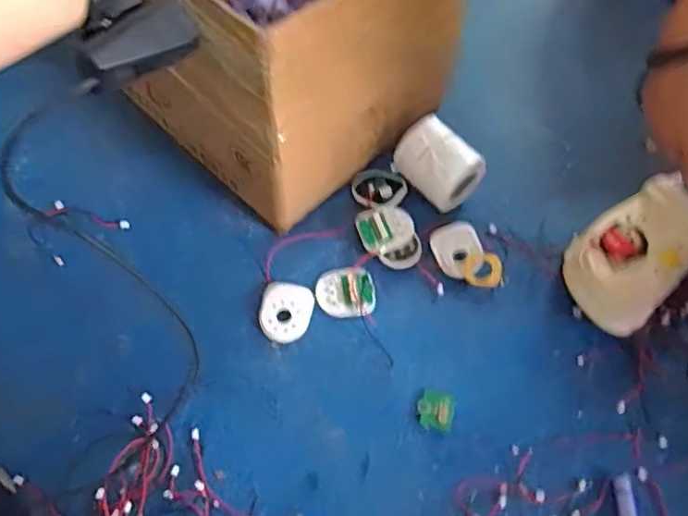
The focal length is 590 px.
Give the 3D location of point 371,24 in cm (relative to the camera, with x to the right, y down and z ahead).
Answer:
(2.2, -19.2, 48.4)

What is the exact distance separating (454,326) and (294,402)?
0.176 m

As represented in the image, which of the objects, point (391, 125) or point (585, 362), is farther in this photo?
point (391, 125)

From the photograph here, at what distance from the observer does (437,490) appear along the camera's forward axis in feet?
1.702

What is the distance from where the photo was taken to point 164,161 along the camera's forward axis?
2.163 feet

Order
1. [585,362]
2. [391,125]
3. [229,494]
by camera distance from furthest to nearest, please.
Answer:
[391,125] → [585,362] → [229,494]

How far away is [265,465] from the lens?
0.529 meters

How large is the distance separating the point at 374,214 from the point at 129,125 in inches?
11.78

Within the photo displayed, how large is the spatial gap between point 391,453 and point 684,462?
0.881 feet

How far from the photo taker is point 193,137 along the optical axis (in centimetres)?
63.0

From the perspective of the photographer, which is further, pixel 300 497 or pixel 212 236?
pixel 212 236

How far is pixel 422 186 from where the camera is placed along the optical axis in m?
0.632

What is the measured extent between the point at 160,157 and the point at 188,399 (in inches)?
10.82

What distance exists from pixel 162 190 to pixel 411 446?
1.234ft

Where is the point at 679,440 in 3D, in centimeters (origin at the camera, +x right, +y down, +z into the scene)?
(31.3, 17.0, 54.3)

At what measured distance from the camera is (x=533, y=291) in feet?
2.017

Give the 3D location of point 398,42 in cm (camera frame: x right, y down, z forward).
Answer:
(4.9, -19.6, 53.5)

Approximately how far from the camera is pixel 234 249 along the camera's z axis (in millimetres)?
619

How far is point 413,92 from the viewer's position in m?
0.641

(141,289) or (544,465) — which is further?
(141,289)

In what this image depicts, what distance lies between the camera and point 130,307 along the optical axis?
23.51 inches

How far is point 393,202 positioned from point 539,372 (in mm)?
231

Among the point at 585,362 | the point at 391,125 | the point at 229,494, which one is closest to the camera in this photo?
the point at 229,494
